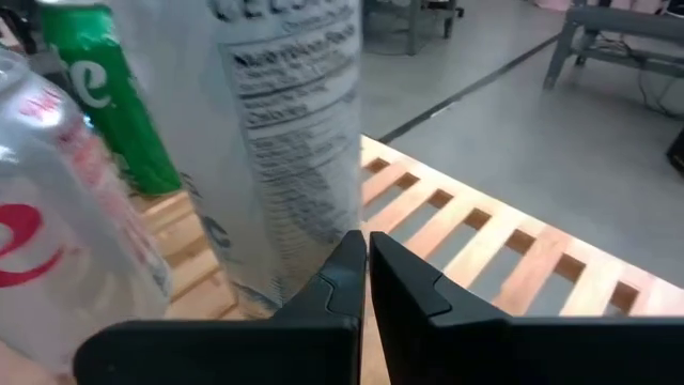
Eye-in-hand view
Which one is closer to the lens, the silver can at x=288, y=128 or the point at x=664, y=189, in this image? Answer in a sentence. -> The nearer one is the silver can at x=288, y=128.
Which one is closer to the lens, the point at x=613, y=217 or the point at x=644, y=64, in this image? Answer in a sentence. -> The nearer one is the point at x=613, y=217.
Which one is closer to the lens, the point at x=677, y=313 or the point at x=653, y=196, in this image? Answer in a sentence. -> The nearer one is the point at x=677, y=313.
